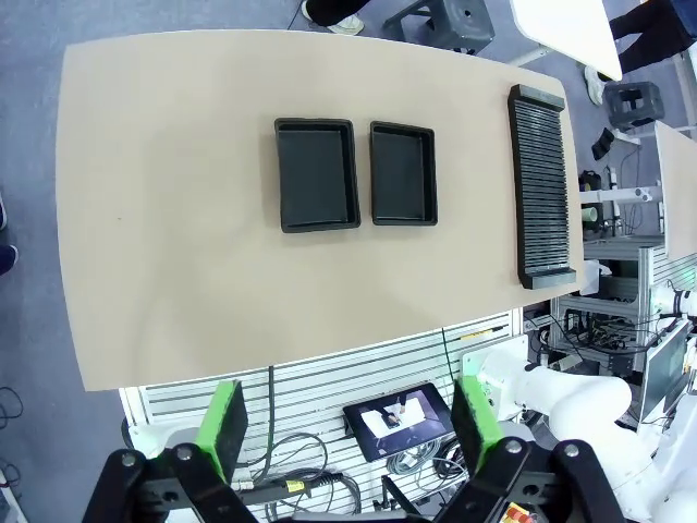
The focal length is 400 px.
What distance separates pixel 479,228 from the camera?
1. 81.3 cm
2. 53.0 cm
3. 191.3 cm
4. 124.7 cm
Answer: 1
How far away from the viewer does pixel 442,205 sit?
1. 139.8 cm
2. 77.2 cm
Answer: 2
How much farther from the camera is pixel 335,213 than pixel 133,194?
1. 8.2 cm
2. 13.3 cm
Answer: 2
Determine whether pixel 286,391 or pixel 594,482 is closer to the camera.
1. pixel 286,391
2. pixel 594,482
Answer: 2
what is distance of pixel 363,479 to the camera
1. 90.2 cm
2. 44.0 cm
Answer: 1
